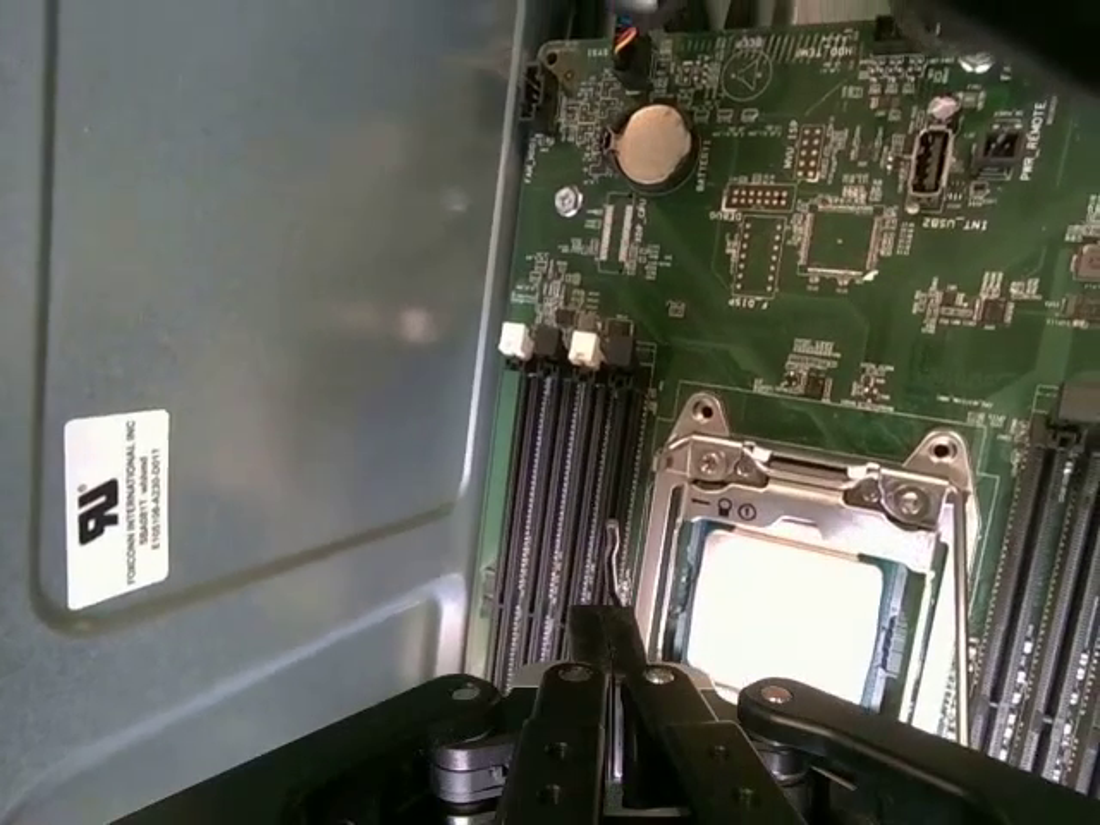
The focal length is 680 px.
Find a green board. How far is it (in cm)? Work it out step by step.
Position in the image: (853, 317)
Edge pixels: (527, 149), (1063, 379)
Span in pixels = sqrt((1063 - 527)^2 + (379 - 149)^2) = 583 px
Real span ≈ 14.4 cm
Distance = focal length * real span / span in pixels = 680 * 14.4 / 583 = 16.8 cm
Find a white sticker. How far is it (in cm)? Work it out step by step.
Position in the image: (116, 454)
Edge pixels: (116, 415), (120, 594)
Span in pixels = sqrt((120 - 116)^2 + (594 - 415)^2) = 179 px
Real span ≈ 3.0 cm
Distance = focal length * real span / span in pixels = 680 * 3.0 / 179 = 11.4 cm
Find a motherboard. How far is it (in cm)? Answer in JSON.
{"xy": [803, 241], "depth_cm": 16.4}
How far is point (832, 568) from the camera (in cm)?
15.9
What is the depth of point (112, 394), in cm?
10.3
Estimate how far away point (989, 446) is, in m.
0.150
